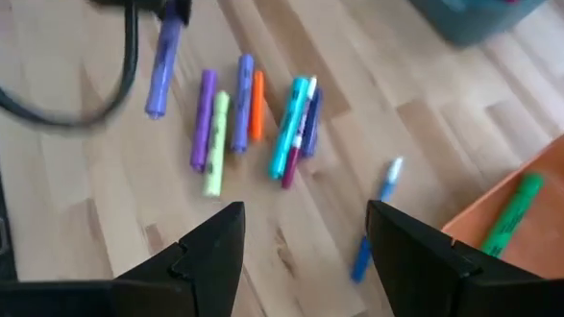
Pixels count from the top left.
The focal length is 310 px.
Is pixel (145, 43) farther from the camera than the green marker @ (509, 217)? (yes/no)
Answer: yes
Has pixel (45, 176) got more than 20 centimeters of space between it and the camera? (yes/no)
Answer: yes
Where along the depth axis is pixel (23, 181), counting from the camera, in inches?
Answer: 13.9 inches
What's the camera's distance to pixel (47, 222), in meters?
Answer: 0.337 meters
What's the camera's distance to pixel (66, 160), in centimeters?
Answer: 36.0 centimeters
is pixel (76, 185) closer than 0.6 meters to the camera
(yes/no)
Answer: yes
